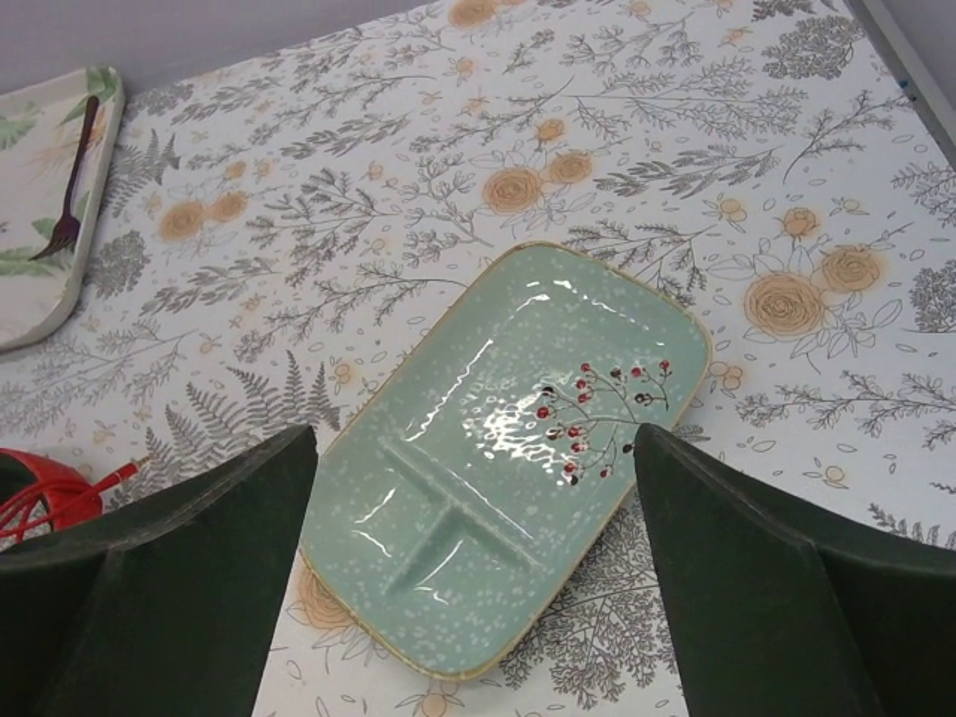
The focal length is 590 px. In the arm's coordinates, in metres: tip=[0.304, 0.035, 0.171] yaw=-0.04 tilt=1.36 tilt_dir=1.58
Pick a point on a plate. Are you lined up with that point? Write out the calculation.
Plate: at (463, 496)
Where the gripper would land if lowered straight down: (550, 546)
Gap right in the image: about -0.042 m
Gap up in the image: about 0.026 m
Image right, in the arm's axes = (cos(yaw), sin(yaw)) = (cos(-0.04), sin(-0.04)) = (0.999, -0.040)
Image up, in the arm's axes = (-sin(yaw), cos(yaw)) = (0.040, 0.999)
Move = gap right * image right + gap up * image up = -0.042 * (0.999, -0.040) + 0.026 * (0.040, 0.999) = (-0.041, 0.028) m
New position = tip + move = (0.304, 0.035) + (-0.041, 0.028) = (0.263, 0.063) m
Distance to move = sqrt((-0.041)^2 + 0.028^2) = 0.050 m
Lined up (within 0.02 m)? 0.050 >= 0.02, so no
